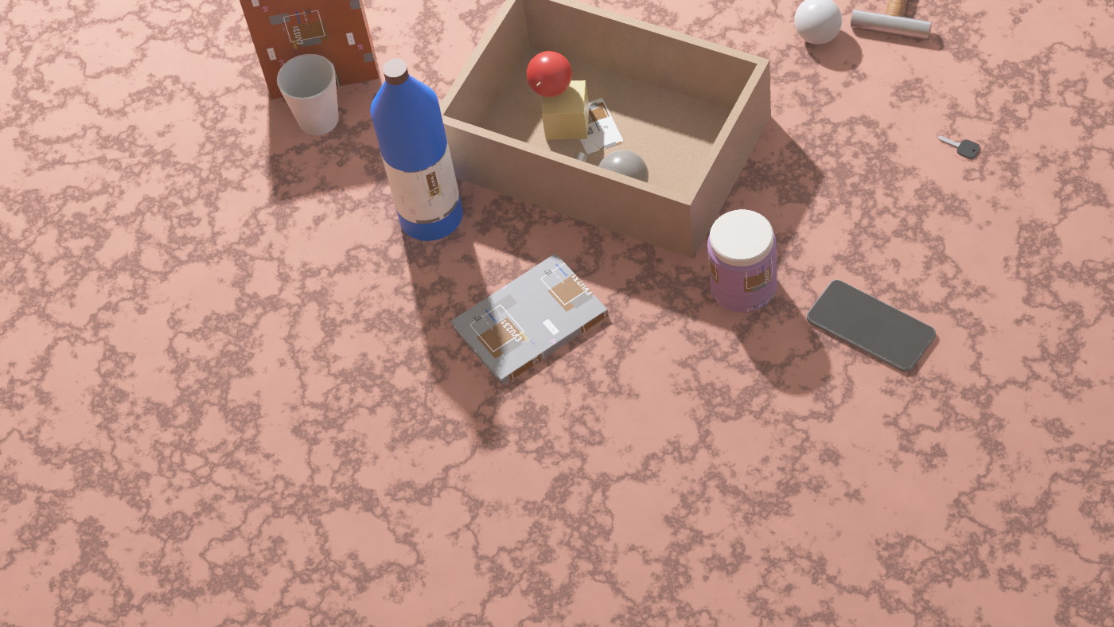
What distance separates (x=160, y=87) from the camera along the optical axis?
3126mm

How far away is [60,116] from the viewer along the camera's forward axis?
3.114m

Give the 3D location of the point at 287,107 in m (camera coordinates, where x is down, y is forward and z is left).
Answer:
(-0.294, 3.083, 0.384)

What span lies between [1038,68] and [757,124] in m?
0.405

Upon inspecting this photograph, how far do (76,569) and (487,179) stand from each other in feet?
2.472

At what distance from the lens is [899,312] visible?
9.131 feet

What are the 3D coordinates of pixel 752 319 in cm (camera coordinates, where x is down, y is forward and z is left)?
(0.8, 280.9, -25.4)

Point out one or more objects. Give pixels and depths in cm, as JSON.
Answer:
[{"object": "cup", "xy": [310, 92], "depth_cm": 305.8}, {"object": "bottle", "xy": [416, 154], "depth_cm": 277.2}]

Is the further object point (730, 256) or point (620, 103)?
point (620, 103)

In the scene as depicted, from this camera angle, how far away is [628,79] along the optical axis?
3047mm

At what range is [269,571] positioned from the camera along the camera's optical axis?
105.23 inches

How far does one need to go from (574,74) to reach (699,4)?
0.216 meters

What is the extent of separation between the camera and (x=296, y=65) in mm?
3014

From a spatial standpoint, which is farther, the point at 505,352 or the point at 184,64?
the point at 184,64

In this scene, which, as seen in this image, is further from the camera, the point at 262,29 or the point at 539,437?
the point at 262,29

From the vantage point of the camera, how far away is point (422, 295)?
288.0cm

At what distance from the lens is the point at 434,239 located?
2927 millimetres

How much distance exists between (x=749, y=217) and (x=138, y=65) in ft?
3.200
